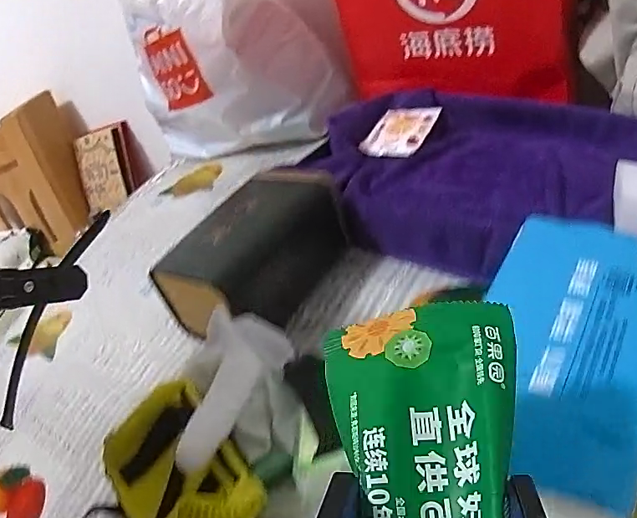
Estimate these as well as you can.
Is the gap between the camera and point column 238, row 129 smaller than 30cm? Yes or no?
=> no
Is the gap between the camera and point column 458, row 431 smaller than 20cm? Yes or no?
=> yes
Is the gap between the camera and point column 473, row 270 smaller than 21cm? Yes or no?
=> no
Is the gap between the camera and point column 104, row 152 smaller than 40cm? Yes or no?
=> no
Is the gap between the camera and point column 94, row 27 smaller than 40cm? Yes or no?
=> no
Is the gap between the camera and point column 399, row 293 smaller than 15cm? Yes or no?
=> no
